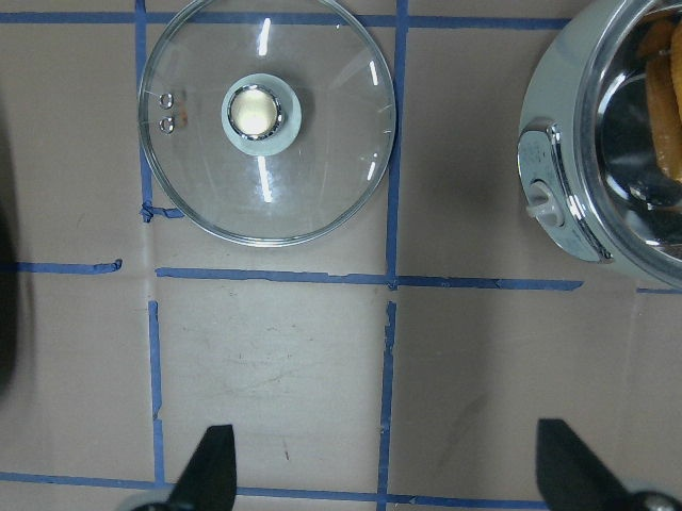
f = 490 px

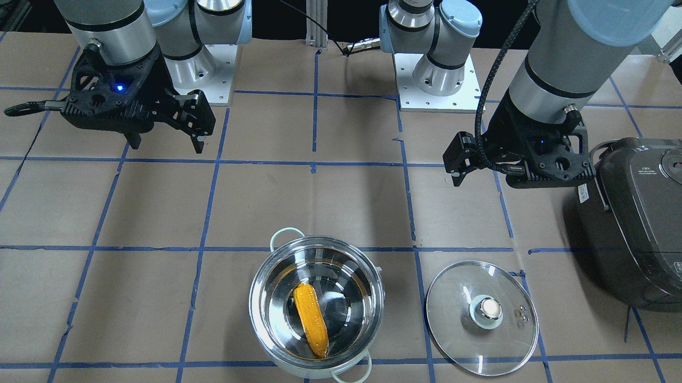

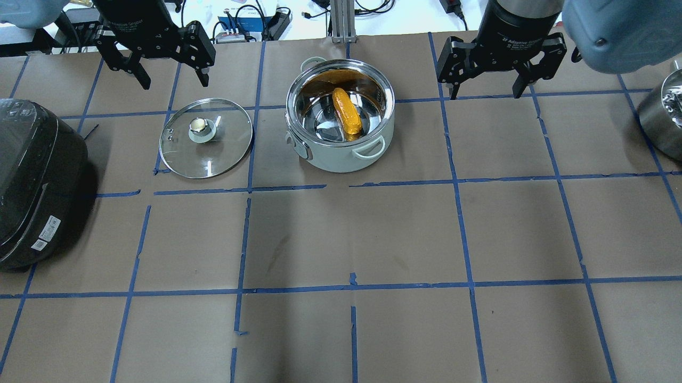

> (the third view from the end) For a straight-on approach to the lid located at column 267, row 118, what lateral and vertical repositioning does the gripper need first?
Left 7.5 cm, up 14.4 cm
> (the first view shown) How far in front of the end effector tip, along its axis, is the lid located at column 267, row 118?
25.5 cm
